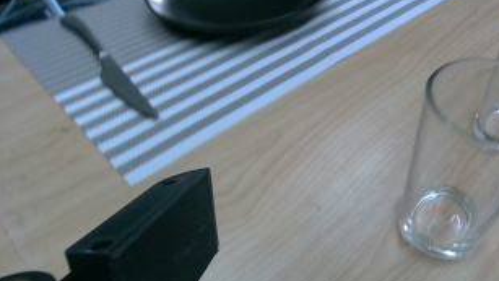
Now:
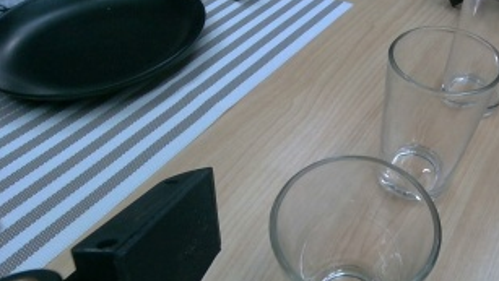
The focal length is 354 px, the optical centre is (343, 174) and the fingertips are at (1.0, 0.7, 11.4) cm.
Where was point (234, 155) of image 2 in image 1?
[346, 94]
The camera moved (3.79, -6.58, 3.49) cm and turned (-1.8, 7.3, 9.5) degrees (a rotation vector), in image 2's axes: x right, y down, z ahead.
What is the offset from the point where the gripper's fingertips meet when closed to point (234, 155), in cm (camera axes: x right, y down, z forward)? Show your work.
In image 1: (346, 94)
Lens distortion: small
Without the rotation = (346, 94) rotated by (1.8, -7.3, -9.5) degrees = (286, 86)
Shift in y = 86 - 155 = -69 px
Pixels from centre = 86 - 174 = -88 px
Depth = (focal length · move down - pixels from centre · move ahead) / shift = (354 · (-6.58) - (-88) · 3.49) / (-69) = (-2329.32 - (-307.12)) / (-69) = -2022.2 / (-69) = 29.3 cm
Right of the camera = (x - centre x) · depth / focal length = (234 - 343) · 29.3 / 354 = -9.0 cm
Down from the camera = (y - centre y) · depth / focal length = (155 - 174) · 29.3 / 354 = -1.6 cm
From the fingertips = (right, down, depth) - fingertips = (-9.0, -1.6, 29.3) - (1.0, 0.7, 11.4) = (-10.0, -2.3, 17.9) cm
Is that point where the fingertips would close? no
